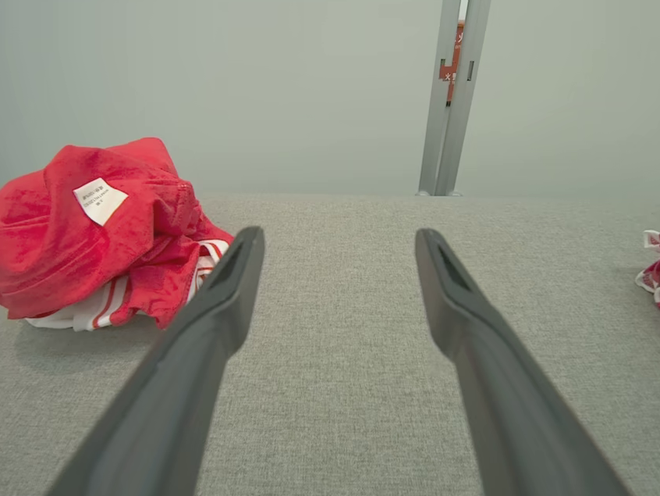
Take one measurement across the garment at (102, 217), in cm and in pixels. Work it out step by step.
Actual span ~ 12.2 cm
Edge pixels: (96, 149), (113, 324)
Apparent span = sqrt((113 - 96)**2 + (324 - 149)**2) = 176 px
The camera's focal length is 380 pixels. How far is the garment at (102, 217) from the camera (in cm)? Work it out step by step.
Distance = focal length * actual span / apparent span = 380 * 12.2 / 176 = 26.3 cm
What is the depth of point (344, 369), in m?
0.244
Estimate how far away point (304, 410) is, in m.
0.221
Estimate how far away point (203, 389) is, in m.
0.068
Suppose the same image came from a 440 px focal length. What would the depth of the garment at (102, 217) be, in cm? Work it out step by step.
Distance = focal length * actual span / apparent span = 440 * 12.2 / 176 = 30.5 cm
